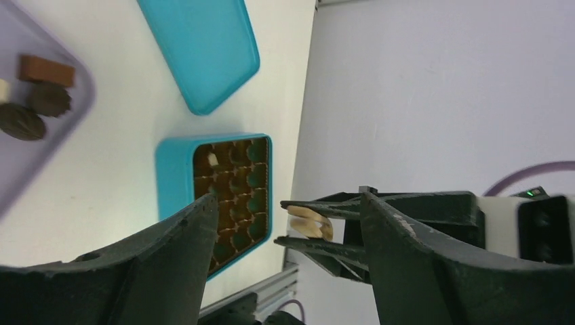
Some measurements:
[request] If the camera pans steadily, which direction, left or right, keeps the lavender tray at (24, 38) in view the longest?
[reply] Left
[request] If the lavender tray at (24, 38) were pushed a little toward the right edge of the frame, would it get farther from the centre?
[reply] No
